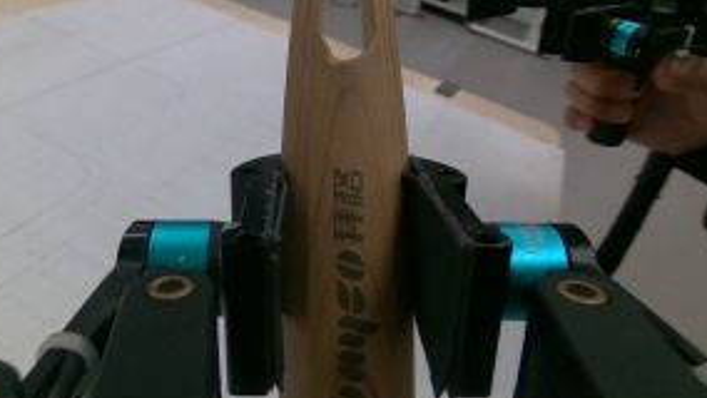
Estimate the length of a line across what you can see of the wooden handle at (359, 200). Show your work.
True size ~ 1.8 cm
Edges: (287, 200), (399, 200)
Size in pixels = 399 - 287 = 112 px
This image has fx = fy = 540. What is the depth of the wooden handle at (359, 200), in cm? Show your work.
Distance = focal length * true size / size in pixels = 540 * 1.8 / 112 = 8.7 cm
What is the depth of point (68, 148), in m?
0.35
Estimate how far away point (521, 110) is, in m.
2.29
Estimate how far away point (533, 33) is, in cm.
328.3
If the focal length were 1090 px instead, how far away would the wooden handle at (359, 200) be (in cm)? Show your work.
Distance = focal length * true size / size in pixels = 1090 * 1.8 / 112 = 17.5 cm
